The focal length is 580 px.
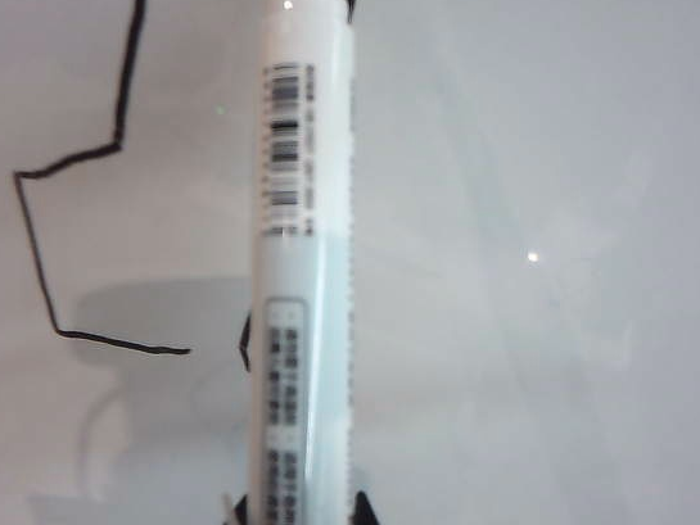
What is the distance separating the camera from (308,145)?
0.255 ft

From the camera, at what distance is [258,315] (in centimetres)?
7.8

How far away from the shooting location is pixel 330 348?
0.255 feet

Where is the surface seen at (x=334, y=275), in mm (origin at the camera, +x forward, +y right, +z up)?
(78, -2, -2)

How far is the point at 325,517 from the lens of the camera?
7.7 cm

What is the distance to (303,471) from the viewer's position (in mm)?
76

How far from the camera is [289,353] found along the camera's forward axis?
0.08m

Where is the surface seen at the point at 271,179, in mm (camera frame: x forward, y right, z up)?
(77, -10, 11)

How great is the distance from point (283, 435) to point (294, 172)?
0.114 ft

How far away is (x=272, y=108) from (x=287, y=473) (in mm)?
48

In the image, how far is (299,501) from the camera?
0.08 meters

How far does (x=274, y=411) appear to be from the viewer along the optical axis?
0.08 m

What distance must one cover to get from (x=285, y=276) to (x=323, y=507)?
3.1cm

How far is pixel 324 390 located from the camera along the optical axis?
7.7cm

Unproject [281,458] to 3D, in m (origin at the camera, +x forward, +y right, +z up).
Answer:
(0.076, -0.009, -0.026)
